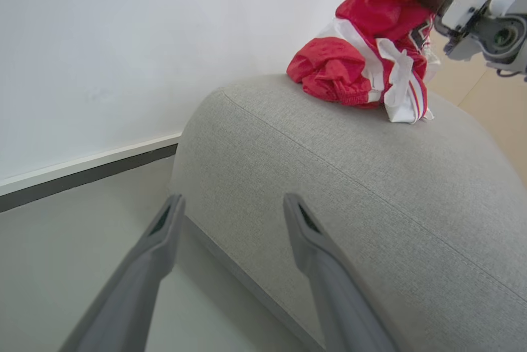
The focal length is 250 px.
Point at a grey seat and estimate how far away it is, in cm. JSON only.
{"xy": [411, 190], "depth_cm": 27.2}
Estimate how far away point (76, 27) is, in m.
0.378
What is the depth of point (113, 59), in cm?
45.3
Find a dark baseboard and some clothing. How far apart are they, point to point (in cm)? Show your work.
Dark baseboard: pixel (35, 190), depth: about 48.8 cm
Clothing: pixel (362, 66), depth: about 33.0 cm
Difference across the image: about 60.4 cm
Depth difference = 48.8 - 33.0 = 15.8 cm
Total distance = sqrt(difference across the image^2 + depth difference^2) = sqrt(60.4^2 + 15.8^2) = 62.4 cm
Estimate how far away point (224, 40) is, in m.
0.630
